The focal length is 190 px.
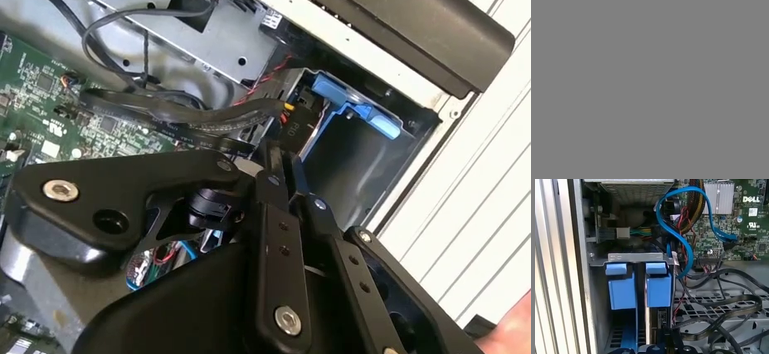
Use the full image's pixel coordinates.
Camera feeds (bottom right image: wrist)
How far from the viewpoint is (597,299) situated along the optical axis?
16.9 cm

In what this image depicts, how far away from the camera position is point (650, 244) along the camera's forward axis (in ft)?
0.833

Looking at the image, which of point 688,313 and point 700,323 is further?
point 688,313

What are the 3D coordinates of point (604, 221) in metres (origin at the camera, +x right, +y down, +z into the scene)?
(-0.043, -0.041, 0.173)

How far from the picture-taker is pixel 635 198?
0.201 metres

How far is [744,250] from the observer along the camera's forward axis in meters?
0.298

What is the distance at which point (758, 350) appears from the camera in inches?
9.66

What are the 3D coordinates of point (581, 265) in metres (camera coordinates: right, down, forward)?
(-0.052, -0.001, 0.139)

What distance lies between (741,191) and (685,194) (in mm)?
91

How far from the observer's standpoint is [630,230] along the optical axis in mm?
208

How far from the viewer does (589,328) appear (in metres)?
0.150

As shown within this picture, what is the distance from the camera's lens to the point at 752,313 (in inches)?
9.57

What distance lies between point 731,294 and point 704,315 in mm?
101

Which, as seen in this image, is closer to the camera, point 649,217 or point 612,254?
point 612,254

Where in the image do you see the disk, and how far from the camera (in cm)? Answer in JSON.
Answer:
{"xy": [658, 297], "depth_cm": 16.1}

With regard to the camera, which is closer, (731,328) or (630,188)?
(630,188)

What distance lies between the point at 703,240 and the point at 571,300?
0.769 ft

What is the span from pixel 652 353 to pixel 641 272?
0.082 m
